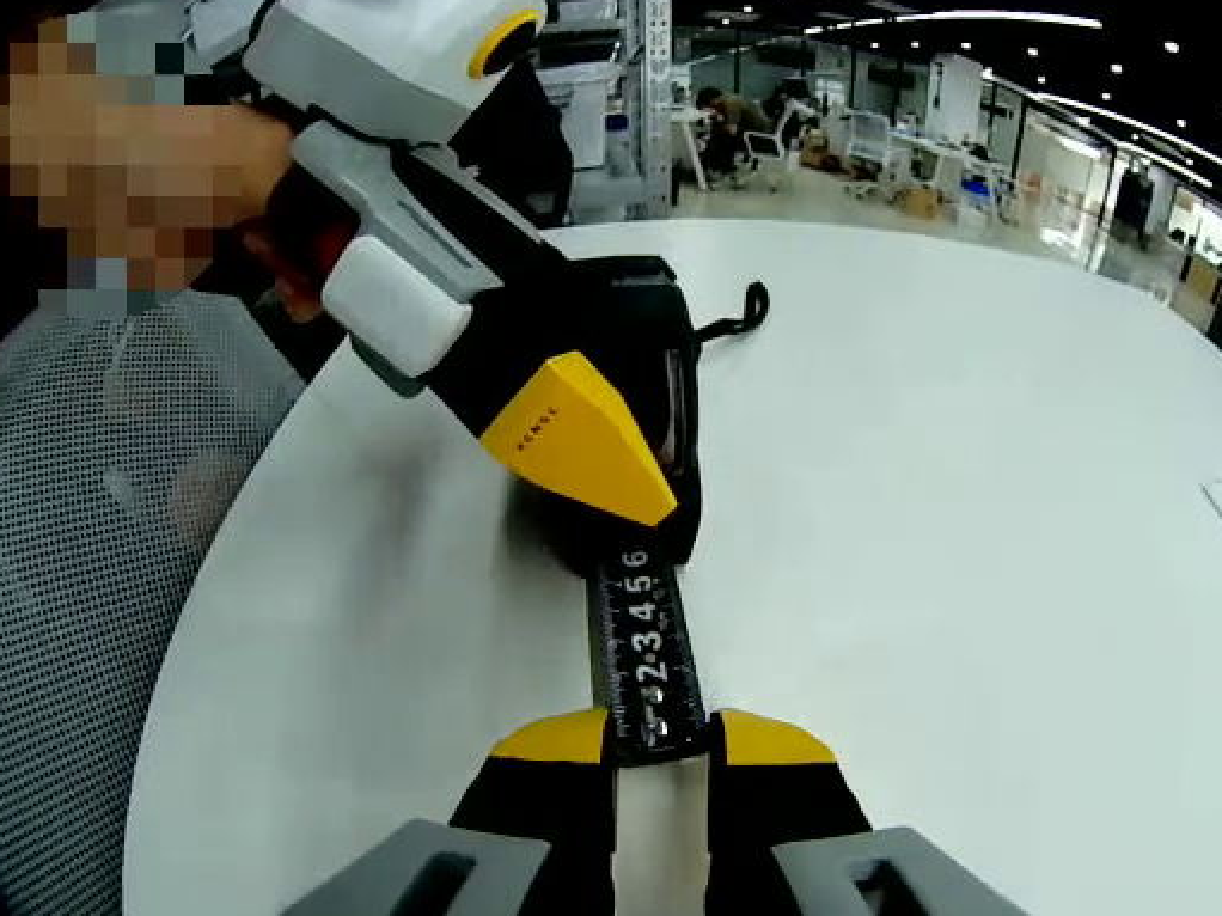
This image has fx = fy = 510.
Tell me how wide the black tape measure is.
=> I'd estimate 2.6 centimetres.
